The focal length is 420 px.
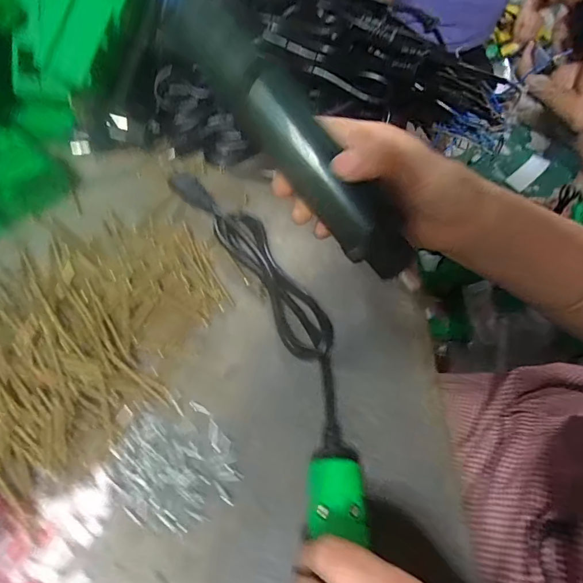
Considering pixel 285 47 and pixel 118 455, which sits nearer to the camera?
pixel 118 455

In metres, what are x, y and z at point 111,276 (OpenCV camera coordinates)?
(-0.143, -0.012, 0.332)

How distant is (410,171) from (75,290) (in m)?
0.264

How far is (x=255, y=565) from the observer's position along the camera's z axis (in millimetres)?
245

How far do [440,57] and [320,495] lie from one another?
0.429m

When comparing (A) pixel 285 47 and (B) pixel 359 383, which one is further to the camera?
(A) pixel 285 47

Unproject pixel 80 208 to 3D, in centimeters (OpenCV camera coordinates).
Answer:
(-20.5, -8.0, 40.5)

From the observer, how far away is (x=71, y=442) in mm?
279

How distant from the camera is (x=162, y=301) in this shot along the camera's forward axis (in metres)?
0.332

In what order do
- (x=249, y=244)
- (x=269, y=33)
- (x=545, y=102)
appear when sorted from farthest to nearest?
(x=545, y=102) → (x=269, y=33) → (x=249, y=244)

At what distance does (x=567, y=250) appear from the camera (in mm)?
287

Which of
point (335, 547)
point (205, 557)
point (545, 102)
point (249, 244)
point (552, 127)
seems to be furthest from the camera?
point (552, 127)

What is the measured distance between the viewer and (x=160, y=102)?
16.28 inches

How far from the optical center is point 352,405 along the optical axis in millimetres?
294

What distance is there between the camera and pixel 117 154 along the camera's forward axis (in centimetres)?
43.7

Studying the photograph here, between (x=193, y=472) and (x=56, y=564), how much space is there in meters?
0.091

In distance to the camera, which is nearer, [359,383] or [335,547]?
[335,547]

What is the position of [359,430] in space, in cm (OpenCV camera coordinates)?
(4.7, 9.5, 28.5)

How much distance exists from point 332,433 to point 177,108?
1.115 feet

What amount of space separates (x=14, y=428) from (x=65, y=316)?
83 millimetres

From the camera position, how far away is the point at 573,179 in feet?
5.093

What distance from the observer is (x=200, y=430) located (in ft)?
0.939

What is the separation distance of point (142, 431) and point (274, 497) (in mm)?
100
